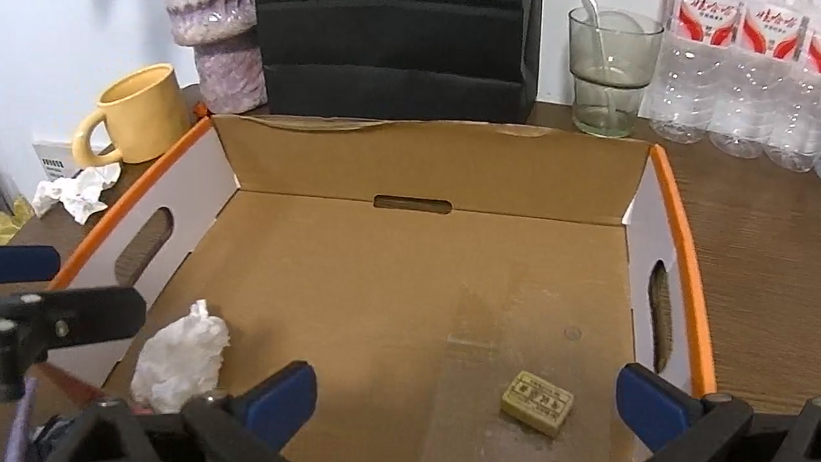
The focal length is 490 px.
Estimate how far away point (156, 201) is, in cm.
28.1
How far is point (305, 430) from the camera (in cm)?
22.7
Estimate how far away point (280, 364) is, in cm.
25.5
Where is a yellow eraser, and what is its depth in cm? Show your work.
Pixel: (530, 399)
Edge pixels: (507, 388), (566, 417)
Span in pixels = sqrt((566 - 507)^2 + (417 - 388)^2) = 66 px
Real span ≈ 3.2 cm
Distance from the camera = focal length * real span / span in pixels = 490 * 3.2 / 66 = 23.8 cm
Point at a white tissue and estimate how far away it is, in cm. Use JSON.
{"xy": [180, 360], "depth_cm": 22.0}
